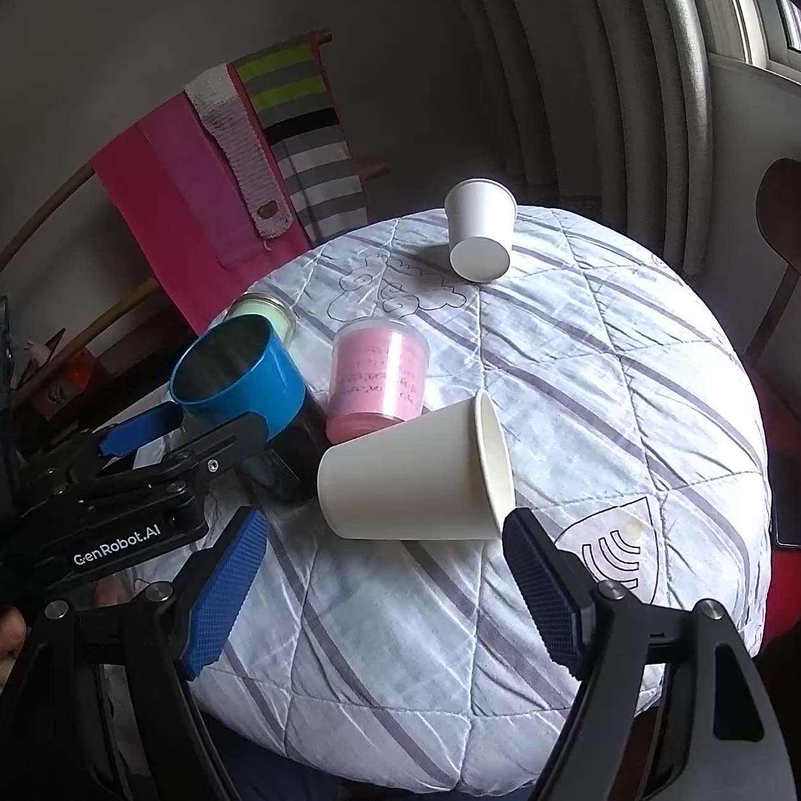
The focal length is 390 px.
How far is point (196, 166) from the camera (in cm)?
84.6
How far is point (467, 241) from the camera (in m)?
0.304
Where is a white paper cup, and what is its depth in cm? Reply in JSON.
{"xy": [414, 474], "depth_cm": 16.8}
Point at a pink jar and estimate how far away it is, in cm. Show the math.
Position in the image: (377, 379)
Opposite edges: (330, 378), (424, 389)
Size in the image = √((424 − 330)² + (389 − 378)²) = 95 px
Actual size ≈ 5.9 cm
Distance from the camera = focal length × actual size ÷ size in the image = 390 × 5.9 ÷ 95 = 24.2 cm
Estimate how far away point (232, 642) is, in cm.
20.0
